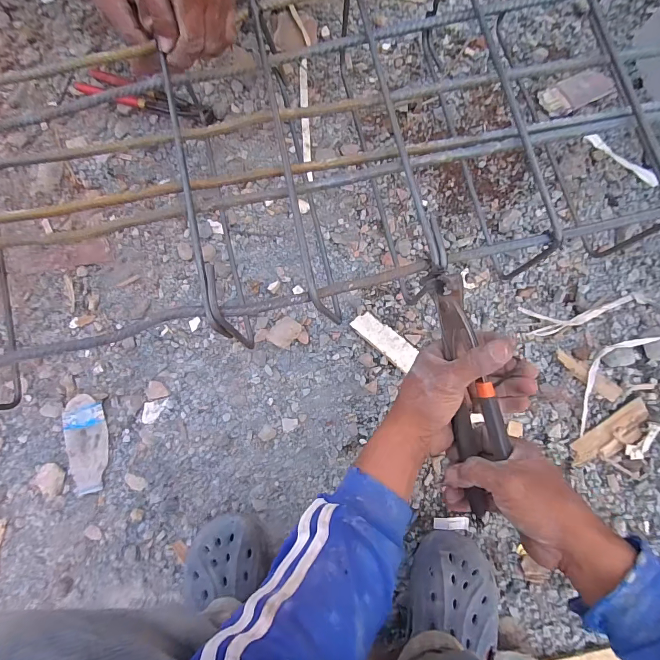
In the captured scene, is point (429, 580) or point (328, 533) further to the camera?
point (429, 580)

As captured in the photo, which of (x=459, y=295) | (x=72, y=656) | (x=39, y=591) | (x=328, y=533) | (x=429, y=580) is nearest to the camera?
(x=72, y=656)

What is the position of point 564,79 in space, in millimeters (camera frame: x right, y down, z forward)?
(379, -406, 608)

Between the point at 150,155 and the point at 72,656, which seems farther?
the point at 150,155

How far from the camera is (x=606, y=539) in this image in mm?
263

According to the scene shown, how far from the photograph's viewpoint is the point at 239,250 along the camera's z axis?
1.940 feet

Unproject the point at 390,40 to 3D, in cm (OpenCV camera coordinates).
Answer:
(10.1, -48.8, 63.4)

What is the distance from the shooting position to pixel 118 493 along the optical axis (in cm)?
53.8

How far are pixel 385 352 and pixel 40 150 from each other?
66.2 cm

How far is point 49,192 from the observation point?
2.035ft

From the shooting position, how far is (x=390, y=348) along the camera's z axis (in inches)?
21.94

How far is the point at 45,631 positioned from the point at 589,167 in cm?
80.7

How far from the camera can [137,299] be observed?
0.58m

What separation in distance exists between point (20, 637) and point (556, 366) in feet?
2.04

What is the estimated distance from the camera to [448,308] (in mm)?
332

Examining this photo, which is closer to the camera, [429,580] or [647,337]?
[429,580]

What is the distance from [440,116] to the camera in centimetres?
60.6

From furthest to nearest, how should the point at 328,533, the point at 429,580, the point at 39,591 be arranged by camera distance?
the point at 39,591, the point at 429,580, the point at 328,533

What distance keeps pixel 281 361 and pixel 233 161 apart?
34.1 centimetres

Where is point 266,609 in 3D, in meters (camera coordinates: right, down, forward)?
(-0.045, 0.196, 0.264)

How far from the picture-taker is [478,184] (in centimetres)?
59.4

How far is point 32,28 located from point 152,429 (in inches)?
28.96

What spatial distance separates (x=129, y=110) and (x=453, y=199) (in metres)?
0.56
